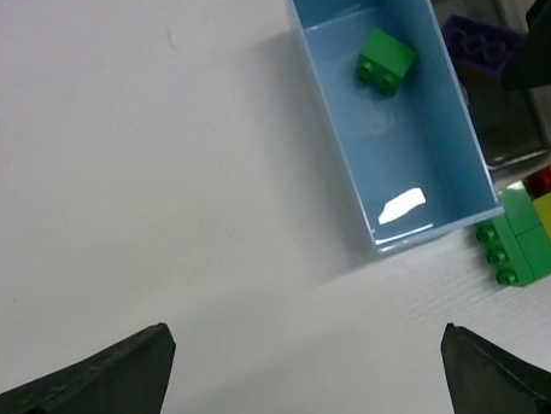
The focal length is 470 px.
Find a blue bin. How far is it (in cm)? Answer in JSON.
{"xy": [412, 168], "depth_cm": 32.5}
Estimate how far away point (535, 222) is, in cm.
29.8
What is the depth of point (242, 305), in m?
0.33
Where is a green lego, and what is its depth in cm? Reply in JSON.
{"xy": [385, 60], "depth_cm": 29.2}
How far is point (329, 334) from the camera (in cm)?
32.8
